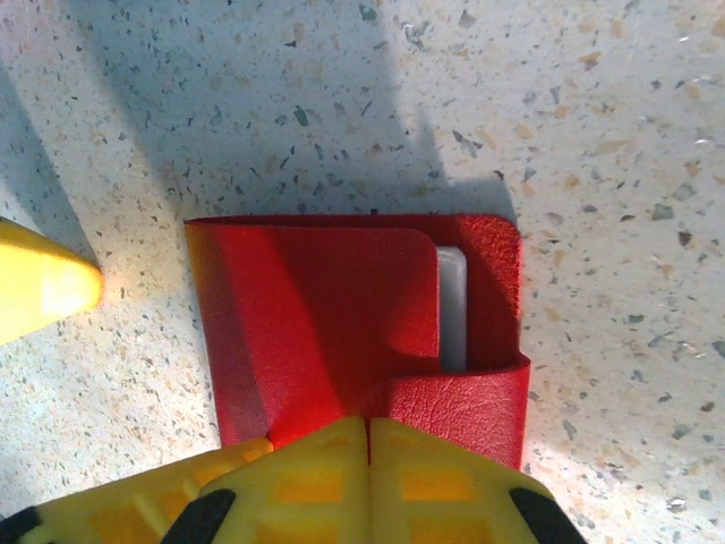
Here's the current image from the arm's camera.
**From the tips of the fingers, how far is it to the card holder seen at <341, 319>?**
1.0 inches

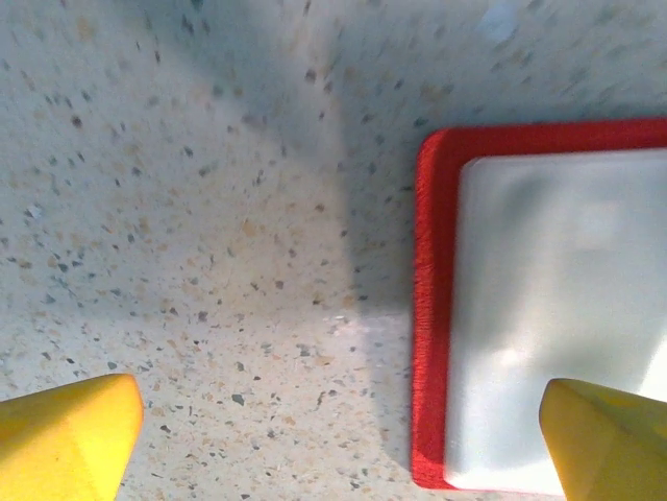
**From the tips of the fingers, how far is it to the holder seen at <436, 313>?**
1.3 inches

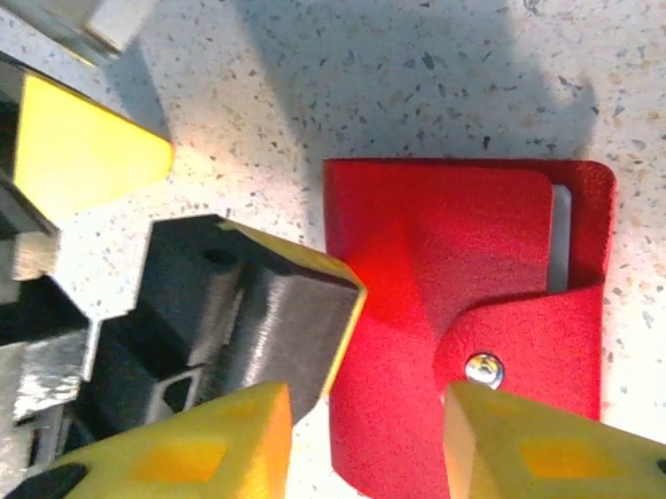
**From the tips of the fingers, how far is it to the card holder seen at <464, 276>?**
2.2 inches

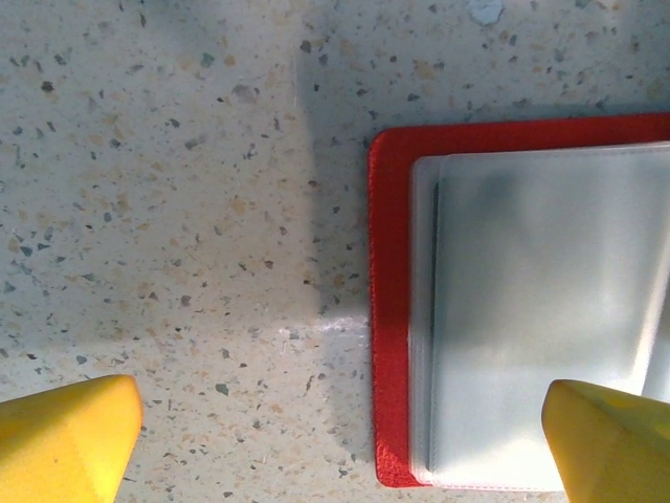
**From the tips of the fingers, how far is it to the card holder seen at <389, 314>?**
1.0 inches

